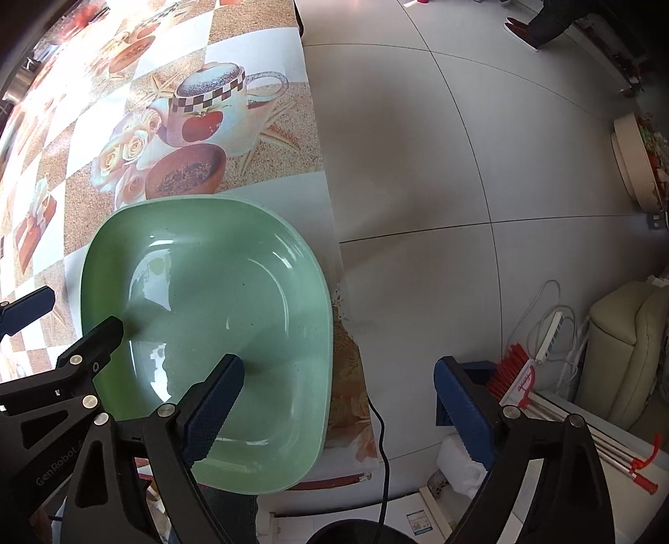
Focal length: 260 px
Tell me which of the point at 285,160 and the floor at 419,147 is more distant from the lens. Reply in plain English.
Between the floor at 419,147 and the point at 285,160, the one that lies farther from the camera is the floor at 419,147.
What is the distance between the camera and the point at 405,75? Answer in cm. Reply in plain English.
From where the picture was taken, the point at 405,75 is about 55.2 cm away.
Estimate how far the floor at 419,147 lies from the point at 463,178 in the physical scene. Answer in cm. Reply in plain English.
The straight-line distance between the point at 463,178 and the floor at 419,147 is 14.8 cm.
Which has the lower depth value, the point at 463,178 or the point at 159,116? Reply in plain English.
Between the point at 159,116 and the point at 463,178, the nearer to the camera turns out to be the point at 159,116.
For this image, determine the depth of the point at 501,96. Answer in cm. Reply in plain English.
The camera is separated from the point at 501,96 by 58.9 cm.
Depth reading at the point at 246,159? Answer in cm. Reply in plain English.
The point at 246,159 lies at roughly 12.3 cm from the camera.
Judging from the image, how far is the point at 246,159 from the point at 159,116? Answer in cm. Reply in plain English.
The point at 246,159 and the point at 159,116 sit about 8.3 cm from each other.
